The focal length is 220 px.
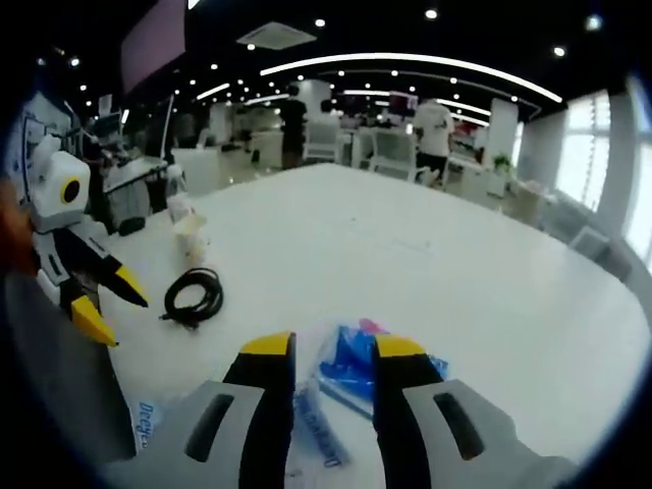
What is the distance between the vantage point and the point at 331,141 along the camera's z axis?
108.54 inches

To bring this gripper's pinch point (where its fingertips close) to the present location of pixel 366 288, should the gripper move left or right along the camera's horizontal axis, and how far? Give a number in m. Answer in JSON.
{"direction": "right", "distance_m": 0.046}

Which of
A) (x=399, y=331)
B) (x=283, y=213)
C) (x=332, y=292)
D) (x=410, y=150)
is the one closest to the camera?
(x=399, y=331)

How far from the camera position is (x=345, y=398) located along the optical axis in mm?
175

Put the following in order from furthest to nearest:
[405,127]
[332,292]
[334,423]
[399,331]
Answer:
[405,127]
[332,292]
[399,331]
[334,423]

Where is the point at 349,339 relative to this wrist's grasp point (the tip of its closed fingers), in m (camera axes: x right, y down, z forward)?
(0.010, 0.051, 0.086)

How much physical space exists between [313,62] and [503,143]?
15.599ft

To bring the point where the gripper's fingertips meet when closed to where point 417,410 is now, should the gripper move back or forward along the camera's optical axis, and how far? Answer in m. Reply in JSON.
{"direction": "back", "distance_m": 0.081}

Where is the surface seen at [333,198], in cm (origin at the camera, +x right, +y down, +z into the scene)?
(1.1, -13.7, 69.3)

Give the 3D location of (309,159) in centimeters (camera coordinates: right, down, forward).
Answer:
(-29.6, -113.3, 287.5)

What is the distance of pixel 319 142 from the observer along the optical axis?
108.23 inches

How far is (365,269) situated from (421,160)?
210.3 cm

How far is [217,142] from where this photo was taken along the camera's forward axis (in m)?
4.33

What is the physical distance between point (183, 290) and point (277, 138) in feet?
15.30

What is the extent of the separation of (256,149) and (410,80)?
4.29m

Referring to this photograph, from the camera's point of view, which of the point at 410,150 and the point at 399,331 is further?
the point at 410,150

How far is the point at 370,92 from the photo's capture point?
4613 millimetres

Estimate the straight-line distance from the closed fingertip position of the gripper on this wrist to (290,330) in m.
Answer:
0.16

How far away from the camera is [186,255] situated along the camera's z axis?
1.052 feet

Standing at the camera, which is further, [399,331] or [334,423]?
[399,331]

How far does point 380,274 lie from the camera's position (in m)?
0.37

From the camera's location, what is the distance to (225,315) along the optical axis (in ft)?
0.87

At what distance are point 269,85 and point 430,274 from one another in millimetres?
5879

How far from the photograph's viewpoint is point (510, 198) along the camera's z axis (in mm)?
2337

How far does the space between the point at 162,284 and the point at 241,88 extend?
5.75 metres

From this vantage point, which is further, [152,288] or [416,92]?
[416,92]

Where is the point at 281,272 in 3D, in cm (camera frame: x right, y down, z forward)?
(-8.2, 5.4, 35.8)
